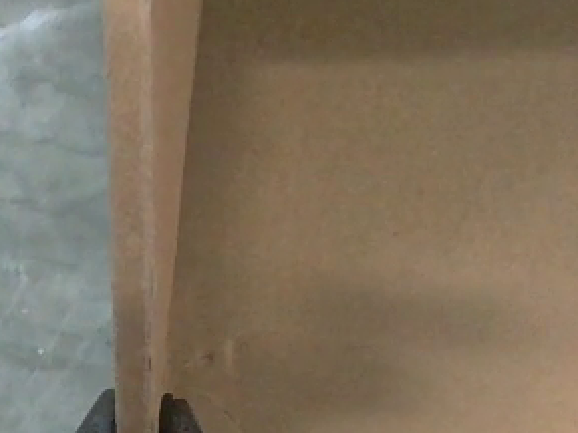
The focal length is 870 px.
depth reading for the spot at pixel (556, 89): 172 millimetres
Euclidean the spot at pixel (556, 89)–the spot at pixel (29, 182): 104 millimetres
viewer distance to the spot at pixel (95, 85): 177 millimetres
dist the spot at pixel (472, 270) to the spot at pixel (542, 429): 41 millimetres
